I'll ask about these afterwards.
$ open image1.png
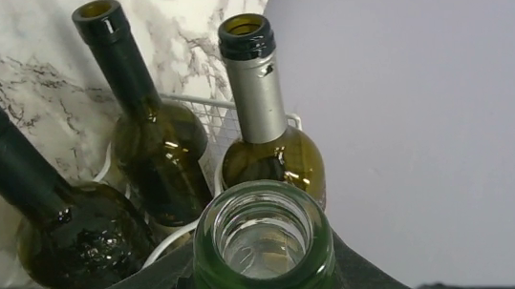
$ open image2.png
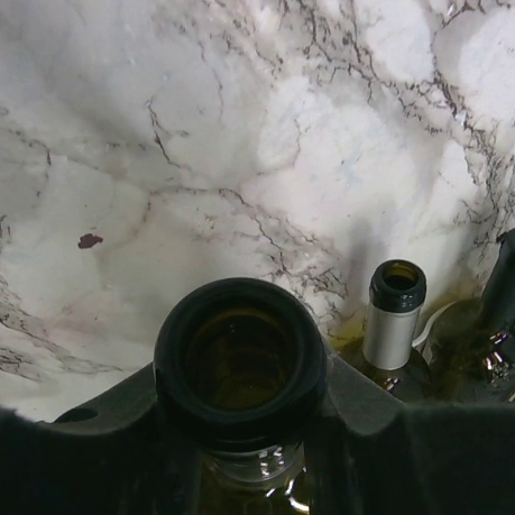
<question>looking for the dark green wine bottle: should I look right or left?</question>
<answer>right</answer>
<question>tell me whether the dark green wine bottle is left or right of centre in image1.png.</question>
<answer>left</answer>
